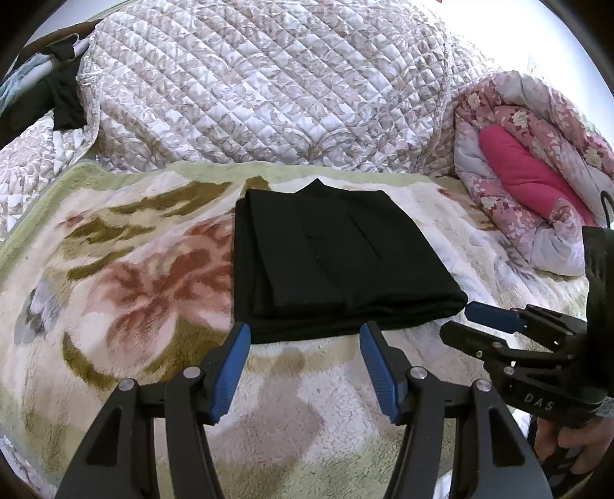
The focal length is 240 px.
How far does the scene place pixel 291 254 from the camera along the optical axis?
203 mm

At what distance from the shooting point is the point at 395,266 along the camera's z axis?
0.211 metres

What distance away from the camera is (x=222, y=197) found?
0.314 meters

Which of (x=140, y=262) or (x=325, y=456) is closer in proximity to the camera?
(x=325, y=456)

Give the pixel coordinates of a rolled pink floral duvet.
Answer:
(530,180)

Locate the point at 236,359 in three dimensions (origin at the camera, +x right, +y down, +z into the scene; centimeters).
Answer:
(-2.8, 4.1, 9.2)

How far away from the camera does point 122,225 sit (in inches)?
8.92

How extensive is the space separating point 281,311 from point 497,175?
0.578 m

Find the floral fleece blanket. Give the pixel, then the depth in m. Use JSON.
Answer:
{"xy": [127, 292], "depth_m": 0.192}

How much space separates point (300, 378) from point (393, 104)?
51.5 centimetres

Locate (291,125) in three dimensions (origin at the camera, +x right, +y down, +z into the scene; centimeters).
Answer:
(-2.3, -26.1, 39.2)

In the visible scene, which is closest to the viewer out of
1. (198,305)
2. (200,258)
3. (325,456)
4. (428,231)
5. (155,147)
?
(325,456)

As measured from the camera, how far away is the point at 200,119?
35.0cm

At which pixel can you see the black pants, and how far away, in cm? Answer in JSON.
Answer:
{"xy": [330, 261], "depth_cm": 20.5}

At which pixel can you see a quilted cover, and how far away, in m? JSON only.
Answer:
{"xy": [269, 88], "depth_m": 0.356}

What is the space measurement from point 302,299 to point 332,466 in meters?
0.118

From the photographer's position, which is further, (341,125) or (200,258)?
(341,125)

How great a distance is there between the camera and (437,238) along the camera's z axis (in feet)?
1.004

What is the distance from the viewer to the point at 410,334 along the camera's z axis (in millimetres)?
187

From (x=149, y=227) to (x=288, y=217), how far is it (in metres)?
0.179

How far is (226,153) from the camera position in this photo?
400 mm
